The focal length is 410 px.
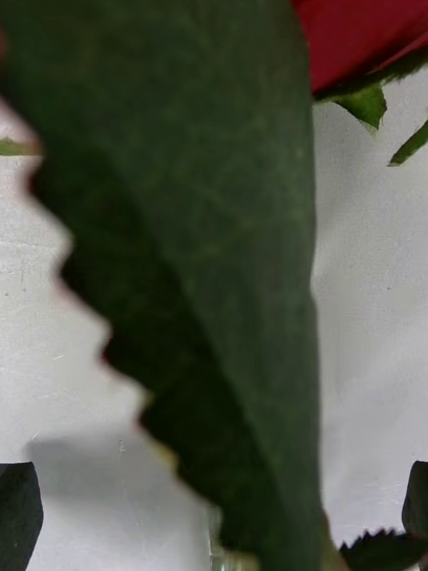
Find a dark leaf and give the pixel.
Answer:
[205,250]

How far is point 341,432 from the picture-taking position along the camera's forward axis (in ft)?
0.39

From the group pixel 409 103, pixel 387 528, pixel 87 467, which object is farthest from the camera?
pixel 387 528

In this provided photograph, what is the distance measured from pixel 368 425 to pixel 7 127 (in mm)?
119

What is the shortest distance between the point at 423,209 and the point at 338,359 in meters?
0.04

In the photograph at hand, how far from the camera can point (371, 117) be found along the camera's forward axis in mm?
87

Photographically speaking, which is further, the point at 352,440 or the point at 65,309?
the point at 352,440

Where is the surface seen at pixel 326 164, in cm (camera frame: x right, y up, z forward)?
(2.6, 2.8, 9.2)

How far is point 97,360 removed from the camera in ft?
0.34

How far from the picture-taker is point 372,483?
127 mm

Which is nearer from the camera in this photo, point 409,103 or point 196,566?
point 409,103

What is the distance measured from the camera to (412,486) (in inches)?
3.87

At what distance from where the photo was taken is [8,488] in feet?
0.30

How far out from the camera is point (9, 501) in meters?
0.09

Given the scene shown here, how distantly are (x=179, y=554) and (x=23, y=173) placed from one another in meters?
0.12

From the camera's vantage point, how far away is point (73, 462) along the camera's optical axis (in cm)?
11.3

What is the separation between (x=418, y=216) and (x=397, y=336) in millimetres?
33

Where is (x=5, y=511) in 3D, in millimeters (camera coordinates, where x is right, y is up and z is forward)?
(-45, -49, 90)
